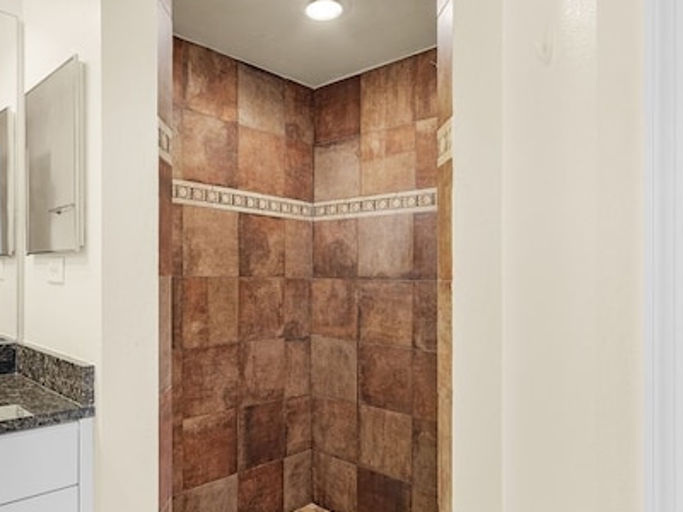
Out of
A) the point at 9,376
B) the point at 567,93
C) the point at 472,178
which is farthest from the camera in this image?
the point at 9,376

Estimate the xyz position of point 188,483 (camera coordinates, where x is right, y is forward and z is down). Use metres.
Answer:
(-0.72, 2.31, 1.07)

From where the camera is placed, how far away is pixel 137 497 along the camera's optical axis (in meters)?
1.36

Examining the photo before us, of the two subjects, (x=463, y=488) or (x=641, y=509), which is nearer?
(x=641, y=509)

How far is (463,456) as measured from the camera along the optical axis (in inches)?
48.6

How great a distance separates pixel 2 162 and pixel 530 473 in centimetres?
180

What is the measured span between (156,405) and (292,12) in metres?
1.65

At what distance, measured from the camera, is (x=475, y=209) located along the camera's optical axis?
123cm

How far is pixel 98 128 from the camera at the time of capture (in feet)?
4.38

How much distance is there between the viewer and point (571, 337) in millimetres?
1017

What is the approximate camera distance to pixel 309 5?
2134mm

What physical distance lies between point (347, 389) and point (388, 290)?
59 cm

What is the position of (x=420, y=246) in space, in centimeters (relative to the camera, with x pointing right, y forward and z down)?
(36, 255, -4)

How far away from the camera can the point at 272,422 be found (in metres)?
2.70

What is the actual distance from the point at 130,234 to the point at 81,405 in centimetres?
48

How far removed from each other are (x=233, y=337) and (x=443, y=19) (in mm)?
1679

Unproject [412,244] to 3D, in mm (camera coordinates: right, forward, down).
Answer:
(326, 2572, -49)

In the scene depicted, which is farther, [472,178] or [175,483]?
[175,483]

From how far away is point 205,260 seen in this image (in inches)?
95.3

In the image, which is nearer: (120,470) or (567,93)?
(567,93)

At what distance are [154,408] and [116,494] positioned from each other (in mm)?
246

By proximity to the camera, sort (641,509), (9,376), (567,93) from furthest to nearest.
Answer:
(9,376)
(567,93)
(641,509)

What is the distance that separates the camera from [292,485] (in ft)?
9.17
